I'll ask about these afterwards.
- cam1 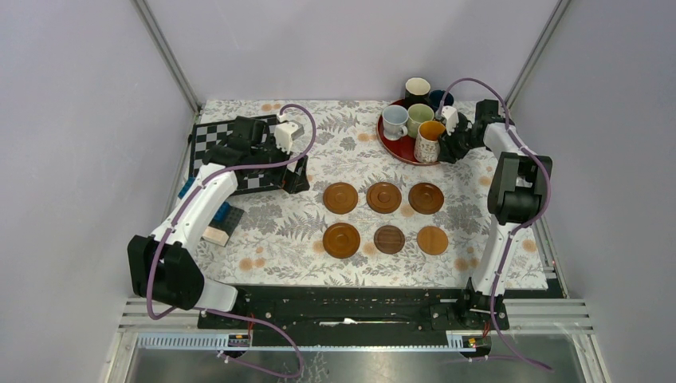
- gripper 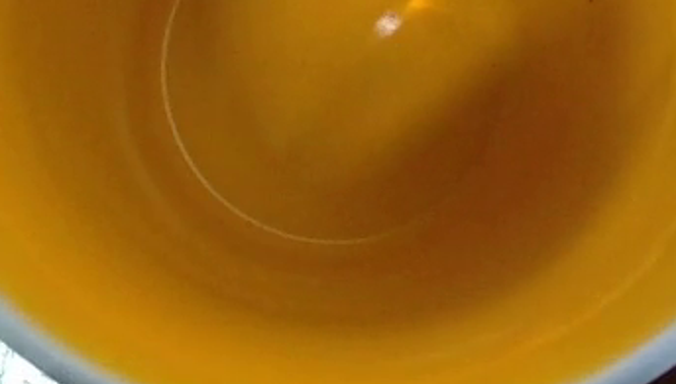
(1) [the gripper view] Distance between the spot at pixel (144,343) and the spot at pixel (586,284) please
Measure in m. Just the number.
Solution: 0.042
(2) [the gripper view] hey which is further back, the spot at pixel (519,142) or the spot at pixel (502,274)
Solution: spot at pixel (519,142)
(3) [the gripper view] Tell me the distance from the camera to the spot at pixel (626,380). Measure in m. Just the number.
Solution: 0.068
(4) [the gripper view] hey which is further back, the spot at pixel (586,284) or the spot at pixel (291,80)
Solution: spot at pixel (291,80)
